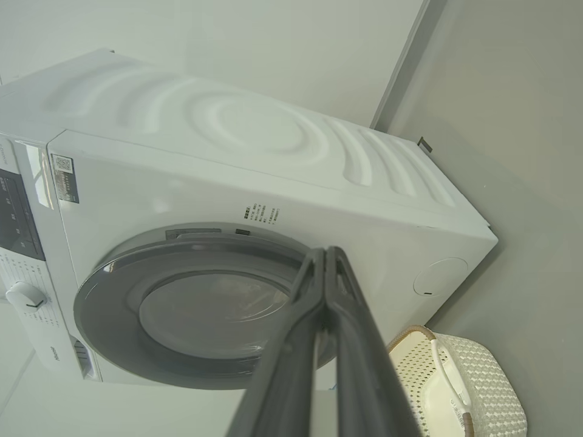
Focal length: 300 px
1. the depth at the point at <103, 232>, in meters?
0.374 m
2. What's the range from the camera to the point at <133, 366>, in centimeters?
50.1 cm
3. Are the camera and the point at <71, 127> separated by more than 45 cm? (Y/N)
N
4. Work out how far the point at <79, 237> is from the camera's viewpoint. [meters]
0.380 m
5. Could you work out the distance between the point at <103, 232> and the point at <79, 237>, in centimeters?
3.2 cm
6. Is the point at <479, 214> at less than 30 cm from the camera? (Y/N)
N
